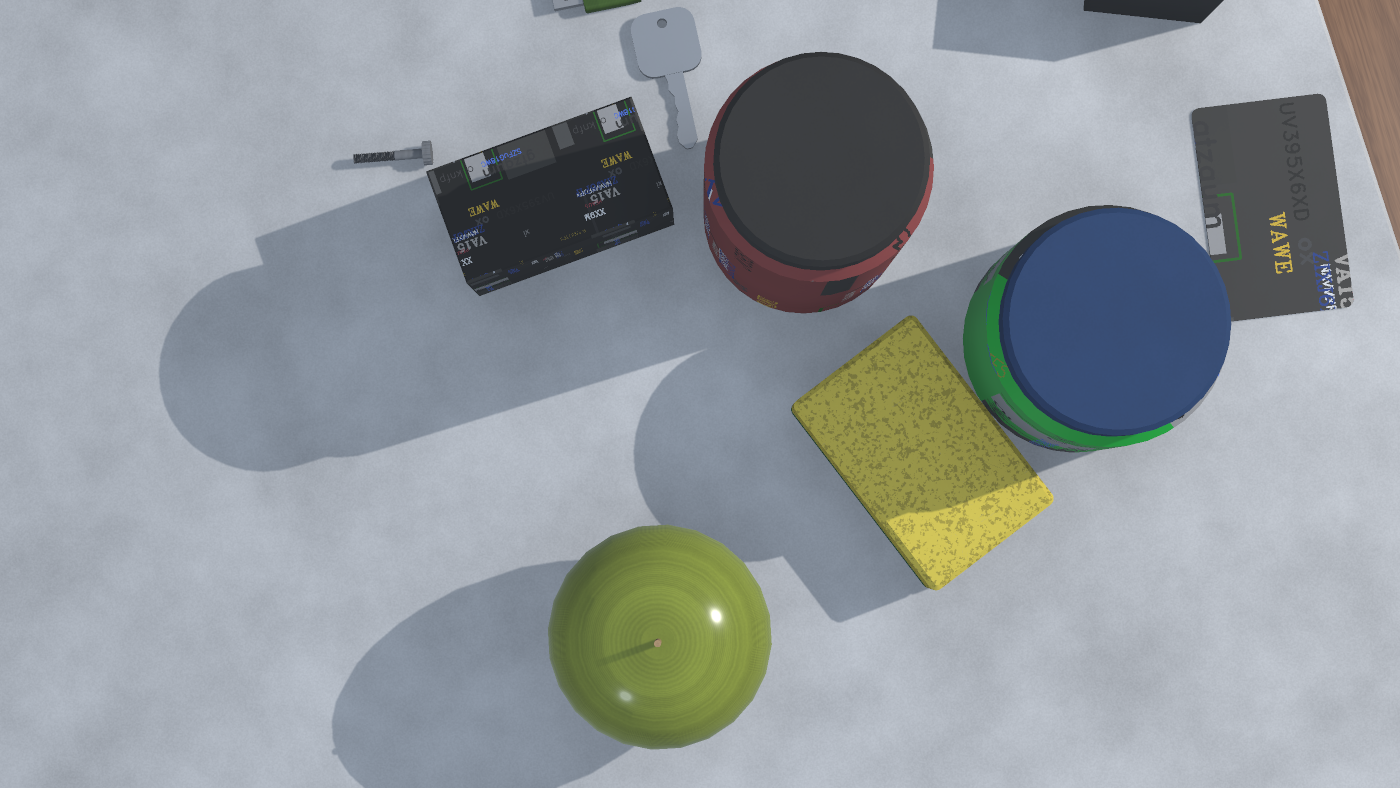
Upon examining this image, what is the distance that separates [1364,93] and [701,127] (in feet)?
3.105

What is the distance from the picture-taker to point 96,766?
0.879m

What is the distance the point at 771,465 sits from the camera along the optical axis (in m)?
0.885

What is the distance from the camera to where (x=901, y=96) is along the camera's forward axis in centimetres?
74.6

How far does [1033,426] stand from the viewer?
822mm

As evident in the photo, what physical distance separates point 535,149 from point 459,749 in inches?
9.31

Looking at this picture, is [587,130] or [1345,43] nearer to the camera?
[587,130]

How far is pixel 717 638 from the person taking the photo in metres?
0.809

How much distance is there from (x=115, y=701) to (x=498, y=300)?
218 mm

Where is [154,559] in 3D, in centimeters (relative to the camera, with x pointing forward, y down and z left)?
(88.3, 6.5, 21.5)

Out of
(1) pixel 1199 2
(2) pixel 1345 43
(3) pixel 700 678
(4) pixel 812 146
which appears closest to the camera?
(4) pixel 812 146

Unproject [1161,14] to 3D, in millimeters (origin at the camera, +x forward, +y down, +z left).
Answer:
(887, -150, -183)

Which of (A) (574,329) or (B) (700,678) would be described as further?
(A) (574,329)

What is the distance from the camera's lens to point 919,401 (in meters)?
0.858

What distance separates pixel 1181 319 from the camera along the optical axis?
0.790 m

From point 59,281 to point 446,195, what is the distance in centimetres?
16.9

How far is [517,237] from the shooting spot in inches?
33.06
